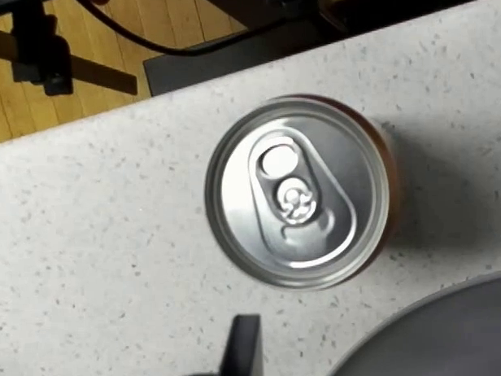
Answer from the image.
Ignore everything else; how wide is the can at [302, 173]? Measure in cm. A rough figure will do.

6 centimetres

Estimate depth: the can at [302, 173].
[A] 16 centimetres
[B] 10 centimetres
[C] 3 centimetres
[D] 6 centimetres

[A] 16 centimetres

